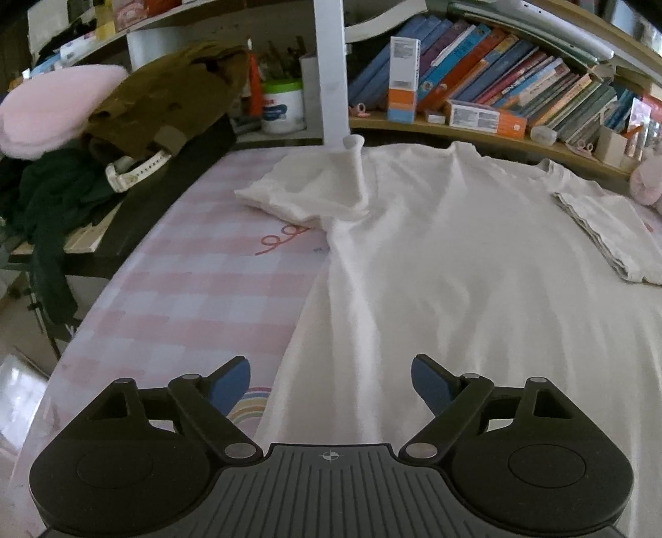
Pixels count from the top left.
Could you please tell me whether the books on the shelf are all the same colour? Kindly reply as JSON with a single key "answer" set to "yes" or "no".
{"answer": "no"}
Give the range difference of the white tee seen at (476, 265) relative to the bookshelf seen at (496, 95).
-172 mm
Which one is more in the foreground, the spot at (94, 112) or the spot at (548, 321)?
the spot at (548, 321)
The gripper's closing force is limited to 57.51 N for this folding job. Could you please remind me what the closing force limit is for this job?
The closing force limit is 57.51 N.
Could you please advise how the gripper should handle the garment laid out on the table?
Pinch the fabric gently near an edge and lift it slowly so it does not snag or crease.
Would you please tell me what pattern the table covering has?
It has a pink and white checked pattern.
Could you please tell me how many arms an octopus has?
An octopus has eight arms.
